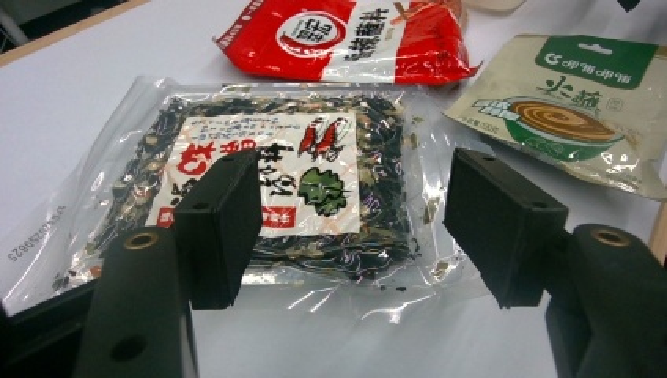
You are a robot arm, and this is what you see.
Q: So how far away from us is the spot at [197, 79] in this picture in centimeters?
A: 29.2
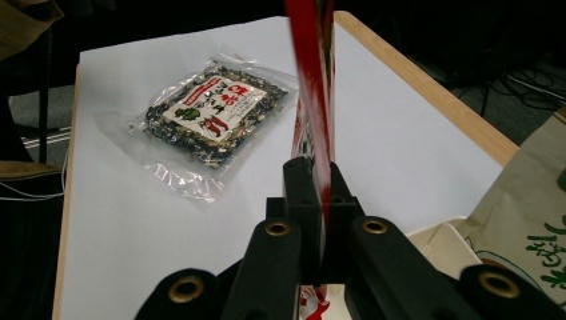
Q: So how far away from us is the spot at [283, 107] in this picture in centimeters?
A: 42.0
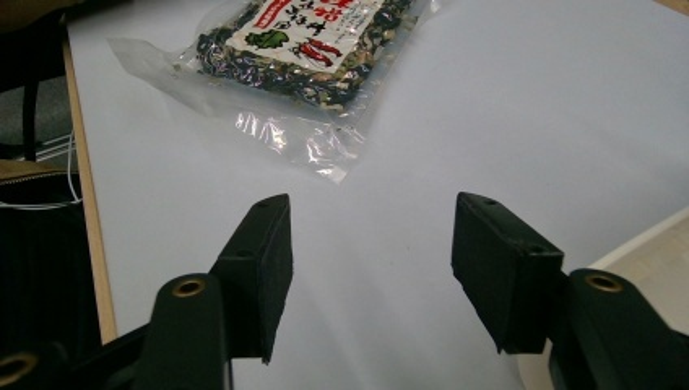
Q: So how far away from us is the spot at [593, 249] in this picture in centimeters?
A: 19.1
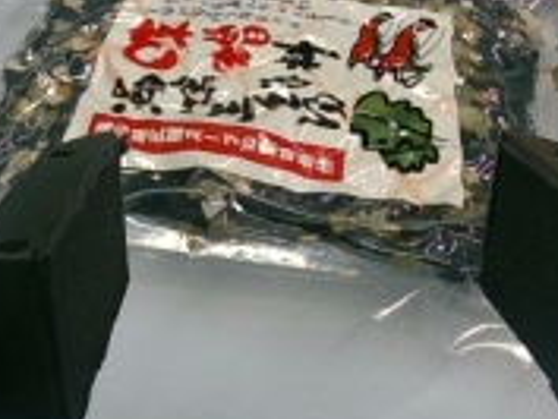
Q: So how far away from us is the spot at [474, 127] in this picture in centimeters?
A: 21.7
